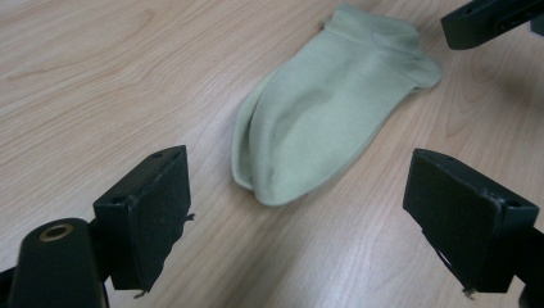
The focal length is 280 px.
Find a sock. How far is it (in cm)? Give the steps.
Location: (321, 121)
Edges: (286, 62), (364, 147)
Apparent span = sqrt((364 - 286)^2 + (147 - 62)^2) = 115 px
Actual span: about 7.5 cm
Depth = focal length * actual span / apparent span = 280 * 7.5 / 115 = 18.3 cm
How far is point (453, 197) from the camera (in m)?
0.076
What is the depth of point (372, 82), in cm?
20.6
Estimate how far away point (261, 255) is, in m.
0.139
